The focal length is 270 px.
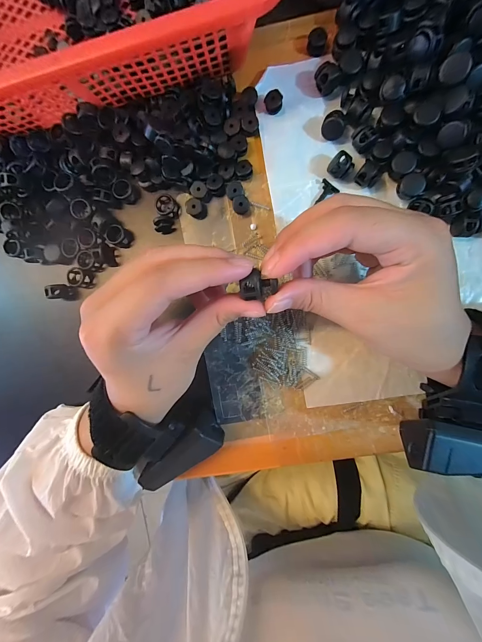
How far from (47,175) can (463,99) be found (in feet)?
0.986

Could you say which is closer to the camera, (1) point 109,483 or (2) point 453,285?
(2) point 453,285

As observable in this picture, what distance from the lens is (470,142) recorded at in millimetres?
180

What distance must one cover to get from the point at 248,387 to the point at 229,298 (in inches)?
4.31

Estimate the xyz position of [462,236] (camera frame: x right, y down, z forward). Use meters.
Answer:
(0.163, -0.062, 0.198)

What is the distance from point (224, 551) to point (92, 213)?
0.320 meters

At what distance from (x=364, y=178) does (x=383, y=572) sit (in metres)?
0.294

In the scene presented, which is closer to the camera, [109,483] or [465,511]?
[109,483]

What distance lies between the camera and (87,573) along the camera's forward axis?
9.00 inches

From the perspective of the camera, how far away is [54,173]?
0.703ft

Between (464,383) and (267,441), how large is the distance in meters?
0.148

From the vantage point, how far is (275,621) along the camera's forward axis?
18.2 centimetres

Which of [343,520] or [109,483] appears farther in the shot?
[343,520]

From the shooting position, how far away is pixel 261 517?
323 millimetres

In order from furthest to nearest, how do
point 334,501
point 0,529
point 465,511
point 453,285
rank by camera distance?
point 334,501 → point 465,511 → point 0,529 → point 453,285

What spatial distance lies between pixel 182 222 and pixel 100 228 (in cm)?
6.6

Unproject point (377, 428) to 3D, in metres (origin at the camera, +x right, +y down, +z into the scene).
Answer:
(0.111, 0.088, 0.220)

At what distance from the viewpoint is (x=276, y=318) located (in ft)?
0.717

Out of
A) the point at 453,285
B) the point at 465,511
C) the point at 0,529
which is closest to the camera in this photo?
the point at 453,285

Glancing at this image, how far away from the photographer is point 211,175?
0.214 m

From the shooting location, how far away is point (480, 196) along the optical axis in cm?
18.8

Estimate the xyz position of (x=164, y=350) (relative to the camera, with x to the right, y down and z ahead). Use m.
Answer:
(-0.043, 0.017, 0.149)

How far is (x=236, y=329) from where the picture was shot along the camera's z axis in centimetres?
22.8
